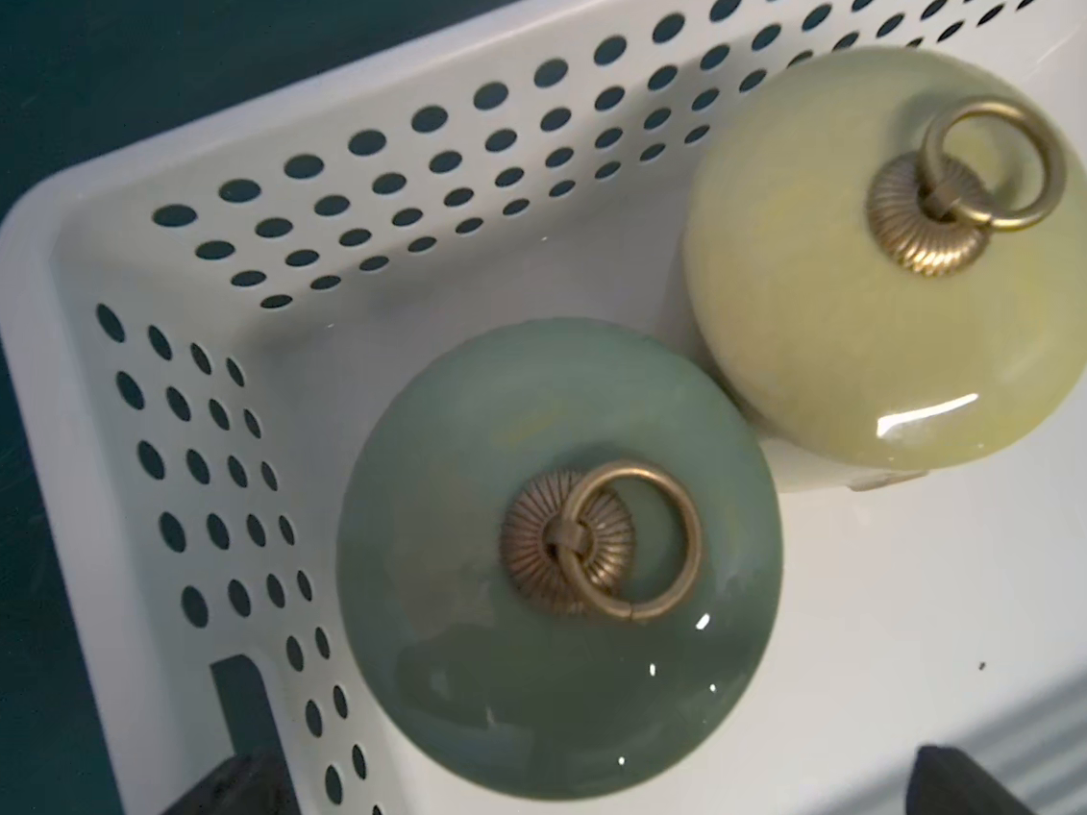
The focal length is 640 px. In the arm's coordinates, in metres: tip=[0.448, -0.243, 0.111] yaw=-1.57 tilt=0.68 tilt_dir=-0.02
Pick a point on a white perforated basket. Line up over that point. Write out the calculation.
White perforated basket: pixel (21, 247)
Going straight down, the gripper lands at: (601, 740)
Gap right in the image: about -0.109 m
Gap up in the image: about 0.081 m
Image right, in the arm's axes = (cos(yaw), sin(yaw)) = (cos(-1.57), sin(-1.57)) = (0.001, -1.000)
Image up, in the arm's axes = (-sin(yaw), cos(yaw)) = (1.000, 0.001)
Move = gap right * image right + gap up * image up = -0.109 * (0.001, -1.000) + 0.081 * (1.000, 0.001) = (0.081, 0.109) m
Goal = tip + move = (0.448, -0.243) + (0.081, 0.109) = (0.529, -0.134) m
Distance to move = sqrt(0.081^2 + 0.109^2) = 0.136 m
Already lined up (within 0.02 m)? 0.136 >= 0.02, so no
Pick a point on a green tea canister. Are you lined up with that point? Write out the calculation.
Green tea canister: pixel (559, 566)
Going straight down, the gripper lands at: (601, 740)
Gap right in the image: about -0.006 m
Gap up in the image: about 0.026 m
Image right, in the arm's axes = (cos(yaw), sin(yaw)) = (cos(-1.57), sin(-1.57)) = (0.001, -1.000)
Image up, in the arm's axes = (-sin(yaw), cos(yaw)) = (1.000, 0.001)
Move = gap right * image right + gap up * image up = -0.006 * (0.001, -1.000) + 0.026 * (1.000, 0.001) = (0.026, 0.006) m
Goal = tip + move = (0.448, -0.243) + (0.026, 0.006) = (0.474, -0.237) m
Distance to move = sqrt(0.026^2 + 0.006^2) = 0.027 m
Lined up (within 0.02 m)? 0.027 >= 0.02, so no
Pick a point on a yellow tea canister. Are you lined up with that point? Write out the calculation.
Yellow tea canister: pixel (891, 260)
Going straight down, the gripper lands at: (601, 740)
Gap right in the image: about 0.050 m
Gap up in the image: about 0.073 m
Image right, in the arm's axes = (cos(yaw), sin(yaw)) = (cos(-1.57), sin(-1.57)) = (0.001, -1.000)
Image up, in the arm's axes = (-sin(yaw), cos(yaw)) = (1.000, 0.001)
Move = gap right * image right + gap up * image up = 0.050 * (0.001, -1.000) + 0.073 * (1.000, 0.001) = (0.073, -0.050) m
Goal = tip + move = (0.448, -0.243) + (0.073, -0.050) = (0.521, -0.293) m
Distance to move = sqrt(0.073^2 + (-0.050)^2) = 0.088 m
Lined up (within 0.02 m)? 0.088 >= 0.02, so no
